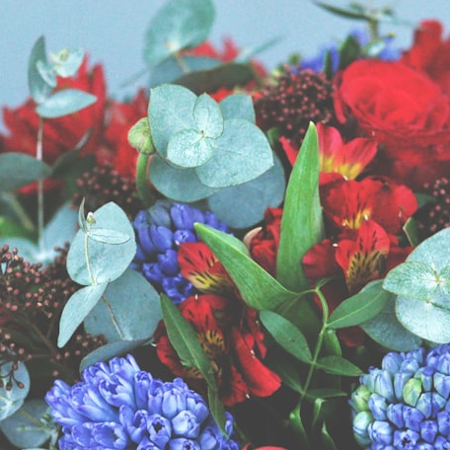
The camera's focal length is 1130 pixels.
Estimate how far from the lens the round eucalyptus leaf at (237, 155) is. Give it in m.
Estimated at 0.455m.
Compute the norm of the vector from the blue hyacinth at (137, 448) to the green leaf at (301, 214). Give it in m.
About 0.110m.
